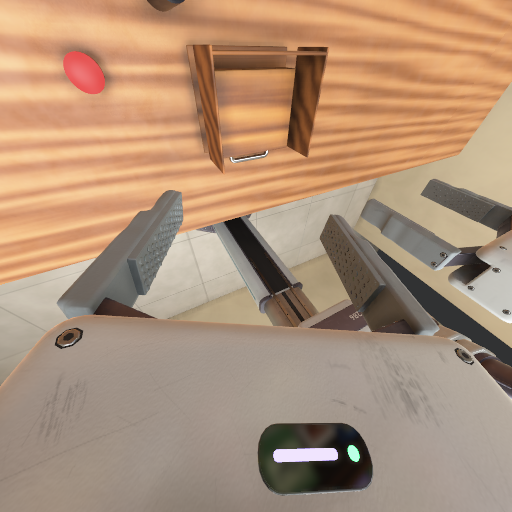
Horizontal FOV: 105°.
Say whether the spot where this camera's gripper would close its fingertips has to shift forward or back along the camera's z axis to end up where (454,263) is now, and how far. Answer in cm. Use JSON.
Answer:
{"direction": "forward", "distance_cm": 3.1}

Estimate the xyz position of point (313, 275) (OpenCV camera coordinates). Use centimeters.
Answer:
(73.6, 25.0, 250.6)

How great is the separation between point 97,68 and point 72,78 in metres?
0.036

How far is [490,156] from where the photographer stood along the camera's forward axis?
54.93 inches

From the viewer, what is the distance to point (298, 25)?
1.188 feet

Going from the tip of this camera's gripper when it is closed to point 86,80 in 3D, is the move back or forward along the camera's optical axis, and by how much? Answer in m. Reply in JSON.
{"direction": "forward", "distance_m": 0.132}

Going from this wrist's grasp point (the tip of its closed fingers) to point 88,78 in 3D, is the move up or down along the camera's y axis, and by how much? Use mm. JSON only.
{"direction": "up", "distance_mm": 221}

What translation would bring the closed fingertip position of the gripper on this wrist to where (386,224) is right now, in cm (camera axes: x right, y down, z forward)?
(13.5, -0.5, 6.1)

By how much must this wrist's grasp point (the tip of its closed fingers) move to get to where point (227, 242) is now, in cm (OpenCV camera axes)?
(-15.1, -4.3, 89.1)

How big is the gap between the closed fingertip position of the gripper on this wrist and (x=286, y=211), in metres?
1.769

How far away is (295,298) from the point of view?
799 millimetres

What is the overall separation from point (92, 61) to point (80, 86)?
0.037 m

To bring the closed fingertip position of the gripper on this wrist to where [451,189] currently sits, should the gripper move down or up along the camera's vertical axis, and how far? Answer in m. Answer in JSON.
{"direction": "up", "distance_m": 0.053}

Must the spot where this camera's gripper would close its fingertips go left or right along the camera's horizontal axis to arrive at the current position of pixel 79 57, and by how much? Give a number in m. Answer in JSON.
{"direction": "left", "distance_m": 0.236}

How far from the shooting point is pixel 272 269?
0.896 metres

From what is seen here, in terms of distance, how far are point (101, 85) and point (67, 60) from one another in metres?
0.037

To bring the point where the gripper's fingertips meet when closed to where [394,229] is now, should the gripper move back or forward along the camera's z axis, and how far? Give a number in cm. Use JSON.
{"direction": "forward", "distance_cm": 5.5}

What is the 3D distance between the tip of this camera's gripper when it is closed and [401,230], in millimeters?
151

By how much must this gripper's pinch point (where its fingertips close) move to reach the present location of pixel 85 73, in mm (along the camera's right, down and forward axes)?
(-237, -224, 127)

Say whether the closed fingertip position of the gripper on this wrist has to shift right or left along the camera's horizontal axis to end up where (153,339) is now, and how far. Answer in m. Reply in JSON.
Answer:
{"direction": "left", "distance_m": 0.023}
